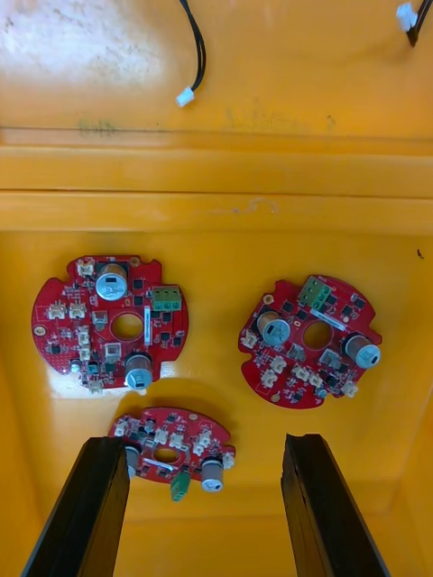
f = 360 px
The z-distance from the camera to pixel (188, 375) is 9.4 inches.
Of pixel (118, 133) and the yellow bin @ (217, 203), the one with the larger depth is pixel (118, 133).
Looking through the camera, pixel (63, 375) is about 9.3 inches away.
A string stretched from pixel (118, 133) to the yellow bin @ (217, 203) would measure 3.2 inches.
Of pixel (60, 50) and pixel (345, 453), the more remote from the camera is pixel (345, 453).
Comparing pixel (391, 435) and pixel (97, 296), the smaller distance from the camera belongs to pixel (97, 296).
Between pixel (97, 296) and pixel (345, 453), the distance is 8.9 inches.
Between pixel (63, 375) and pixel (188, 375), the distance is 3.3 inches.
